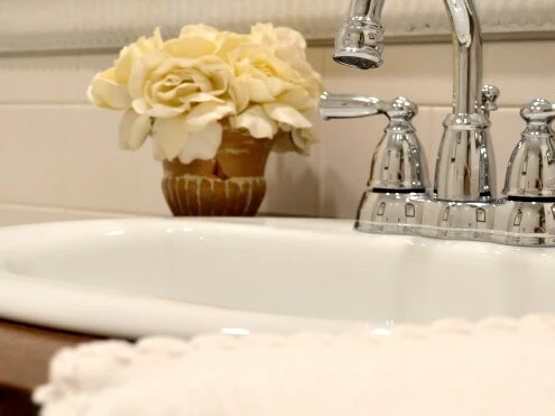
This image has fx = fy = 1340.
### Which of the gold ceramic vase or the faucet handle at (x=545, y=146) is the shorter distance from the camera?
The faucet handle.

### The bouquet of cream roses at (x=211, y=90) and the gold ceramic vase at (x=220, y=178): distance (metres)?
0.075 meters.

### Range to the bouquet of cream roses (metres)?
0.999 meters.

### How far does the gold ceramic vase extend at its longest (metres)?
0.093 meters.

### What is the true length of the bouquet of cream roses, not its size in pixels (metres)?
0.175 meters.

